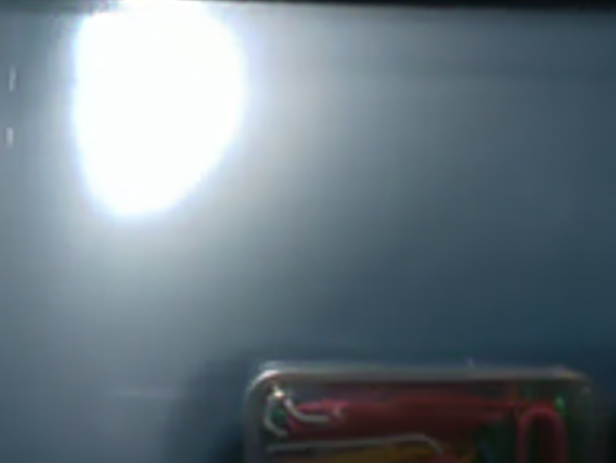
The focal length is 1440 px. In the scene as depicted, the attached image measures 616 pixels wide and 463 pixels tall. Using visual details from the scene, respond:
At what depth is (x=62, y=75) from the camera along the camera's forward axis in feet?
0.770

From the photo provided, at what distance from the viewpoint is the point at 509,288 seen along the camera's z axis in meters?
0.241

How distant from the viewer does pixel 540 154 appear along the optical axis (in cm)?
24.3

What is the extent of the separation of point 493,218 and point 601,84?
2.9cm

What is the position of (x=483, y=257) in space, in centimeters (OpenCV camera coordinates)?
(2.9, 0.4, 24.1)

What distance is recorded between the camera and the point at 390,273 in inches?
9.42

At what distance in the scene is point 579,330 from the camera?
0.242m

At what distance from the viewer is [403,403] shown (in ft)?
0.706

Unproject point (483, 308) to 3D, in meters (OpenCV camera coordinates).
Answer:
(0.029, 0.013, 0.241)

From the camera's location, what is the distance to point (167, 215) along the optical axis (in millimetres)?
236

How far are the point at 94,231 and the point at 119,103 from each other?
0.071ft

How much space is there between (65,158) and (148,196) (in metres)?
0.015

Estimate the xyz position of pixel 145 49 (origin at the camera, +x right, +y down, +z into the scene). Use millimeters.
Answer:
(-27, -30, 236)

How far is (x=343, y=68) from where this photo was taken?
0.788ft

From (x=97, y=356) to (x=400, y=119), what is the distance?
6.3cm

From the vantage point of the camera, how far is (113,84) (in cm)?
23.6
